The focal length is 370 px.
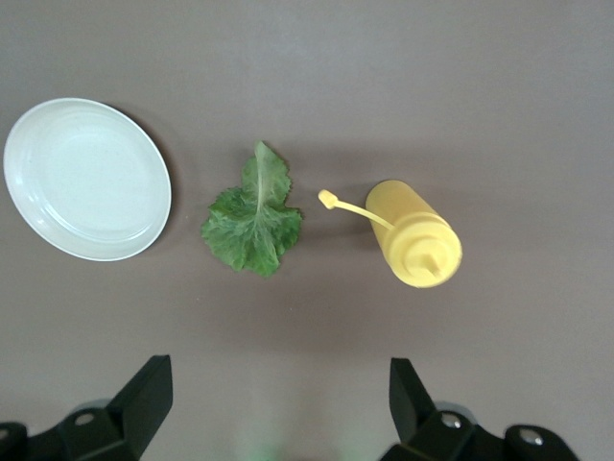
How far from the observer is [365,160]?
45.4 cm

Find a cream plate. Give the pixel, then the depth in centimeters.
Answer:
[86, 178], 46.0 centimeters

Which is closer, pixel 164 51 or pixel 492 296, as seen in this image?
pixel 164 51

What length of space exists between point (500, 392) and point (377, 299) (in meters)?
0.259

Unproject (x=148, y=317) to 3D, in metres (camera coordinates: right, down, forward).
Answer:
(-0.232, 0.123, 0.533)

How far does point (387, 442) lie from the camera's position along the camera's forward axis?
60.9 centimetres

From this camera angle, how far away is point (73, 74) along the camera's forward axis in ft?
1.393

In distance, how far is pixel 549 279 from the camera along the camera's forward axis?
504 mm

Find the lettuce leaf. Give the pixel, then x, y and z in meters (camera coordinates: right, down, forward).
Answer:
(255,216), at (-0.066, -0.019, 0.460)

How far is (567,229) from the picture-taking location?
47.9 cm

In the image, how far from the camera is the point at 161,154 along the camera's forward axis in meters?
0.454

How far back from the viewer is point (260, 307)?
1.725ft

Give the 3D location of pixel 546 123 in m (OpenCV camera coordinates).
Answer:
(0.280, -0.128, 0.435)

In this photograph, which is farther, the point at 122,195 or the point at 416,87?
the point at 122,195

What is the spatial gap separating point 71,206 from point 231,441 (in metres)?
0.442

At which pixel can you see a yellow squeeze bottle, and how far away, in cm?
(414, 235), 31.0 cm

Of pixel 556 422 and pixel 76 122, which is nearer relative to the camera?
pixel 76 122

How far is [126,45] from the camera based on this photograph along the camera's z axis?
41.4 cm

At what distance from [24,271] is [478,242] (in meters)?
0.620

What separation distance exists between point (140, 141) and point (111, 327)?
280mm
